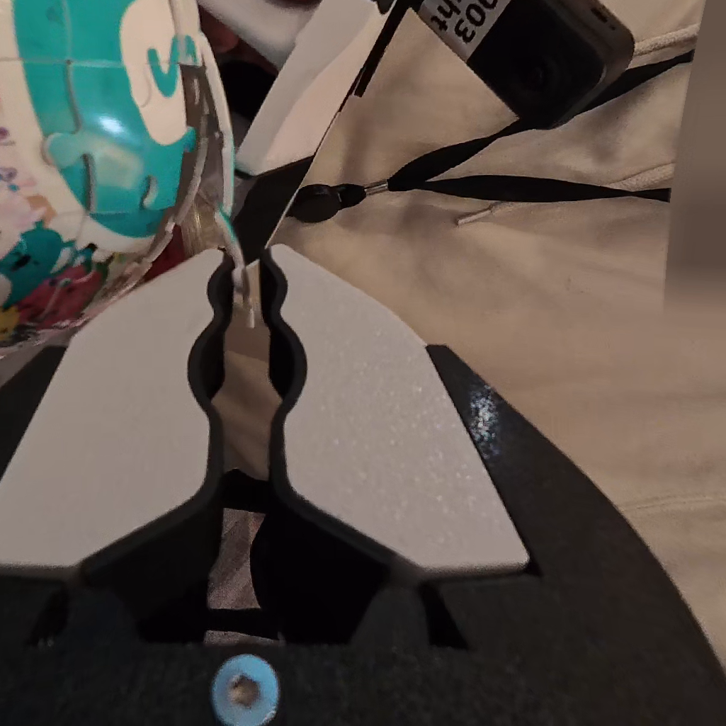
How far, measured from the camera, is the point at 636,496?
0.413m

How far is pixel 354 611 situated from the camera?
0.075 meters

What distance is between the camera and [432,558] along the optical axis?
0.069m

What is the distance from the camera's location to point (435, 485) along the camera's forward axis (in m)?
0.077

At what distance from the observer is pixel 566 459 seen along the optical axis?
3.31 inches

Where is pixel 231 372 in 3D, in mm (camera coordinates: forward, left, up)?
(424, 102, -5)

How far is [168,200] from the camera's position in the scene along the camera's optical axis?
109 millimetres

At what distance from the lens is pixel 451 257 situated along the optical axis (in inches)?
15.79

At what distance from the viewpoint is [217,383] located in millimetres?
103

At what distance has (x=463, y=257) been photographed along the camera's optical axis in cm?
40.1
